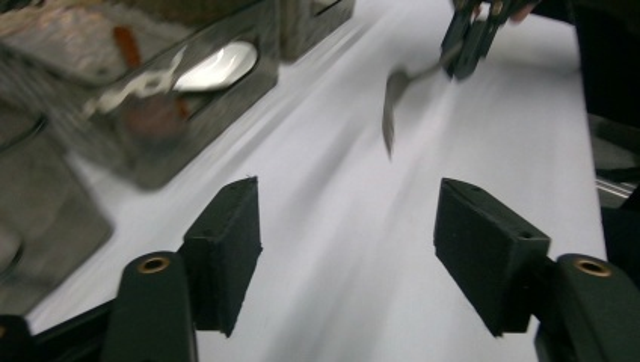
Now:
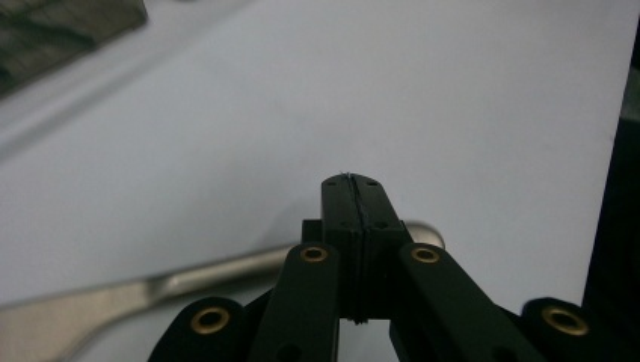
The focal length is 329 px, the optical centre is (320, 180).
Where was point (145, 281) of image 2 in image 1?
out of view
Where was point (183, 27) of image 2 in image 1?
[154, 231]
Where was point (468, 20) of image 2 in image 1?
[439, 158]
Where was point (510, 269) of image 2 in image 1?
out of view
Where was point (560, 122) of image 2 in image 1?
hidden
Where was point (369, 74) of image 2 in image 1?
[357, 254]
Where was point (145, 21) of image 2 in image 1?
[111, 233]
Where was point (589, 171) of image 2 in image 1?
hidden
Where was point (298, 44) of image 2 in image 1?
[278, 228]
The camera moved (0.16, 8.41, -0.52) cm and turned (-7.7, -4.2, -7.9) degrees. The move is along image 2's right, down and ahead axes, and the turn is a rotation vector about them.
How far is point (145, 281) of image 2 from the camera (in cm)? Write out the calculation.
Same point in image 1: out of view, so can't triangulate
Estimated depth ≈ 12.0 cm
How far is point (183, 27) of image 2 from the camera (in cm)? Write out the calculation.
Same point in image 1: (154, 231)
Lens distortion: small
Corrected for the turn = (154, 231) rotated by (7.7, 4.2, 7.9) degrees = (182, 165)
Parallax in y = 165 - 27 = 138 px
Pixels from centre = 165 - 180 = -15 px
Depth = (focal length × move down - pixels from centre × move ahead) / parallax = (329 × 8.41 - (-15) × (-0.52)) / 138 = (2766.89 - 7.8) / 138 = 2759.09 / 138 = 20.0 cm
